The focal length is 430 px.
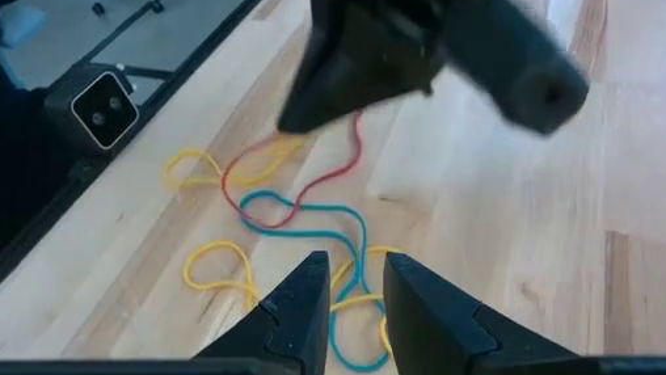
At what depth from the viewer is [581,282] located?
0.678ft

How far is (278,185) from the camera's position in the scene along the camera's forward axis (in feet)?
0.890

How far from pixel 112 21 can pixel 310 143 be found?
246.2cm

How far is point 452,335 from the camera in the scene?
0.218ft

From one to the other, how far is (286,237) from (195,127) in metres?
0.130

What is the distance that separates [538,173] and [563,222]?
0.117ft

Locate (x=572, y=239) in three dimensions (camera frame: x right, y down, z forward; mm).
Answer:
(124, 27, 223)

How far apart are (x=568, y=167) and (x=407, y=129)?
0.100 m

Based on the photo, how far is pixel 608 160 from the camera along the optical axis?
0.255 meters

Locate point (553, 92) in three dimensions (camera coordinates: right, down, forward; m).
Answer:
(0.081, -0.035, 0.159)

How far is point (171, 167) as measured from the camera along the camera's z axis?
0.295 meters

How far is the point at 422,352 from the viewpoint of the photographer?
0.079 metres

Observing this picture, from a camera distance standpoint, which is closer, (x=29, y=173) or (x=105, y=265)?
(x=105, y=265)

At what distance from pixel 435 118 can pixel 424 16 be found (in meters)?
0.113

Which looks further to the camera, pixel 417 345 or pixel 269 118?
pixel 269 118

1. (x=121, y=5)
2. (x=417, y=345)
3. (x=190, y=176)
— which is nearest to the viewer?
(x=417, y=345)

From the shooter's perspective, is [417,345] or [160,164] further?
[160,164]

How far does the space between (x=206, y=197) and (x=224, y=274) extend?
0.202ft

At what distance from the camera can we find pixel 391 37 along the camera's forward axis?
18.8cm

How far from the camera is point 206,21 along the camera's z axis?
7.099ft

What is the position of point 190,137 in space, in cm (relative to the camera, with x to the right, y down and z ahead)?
(-10.5, -3.7, 31.3)

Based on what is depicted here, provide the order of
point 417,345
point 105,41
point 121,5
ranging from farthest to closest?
point 121,5 > point 105,41 > point 417,345

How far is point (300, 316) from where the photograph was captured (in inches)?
2.76
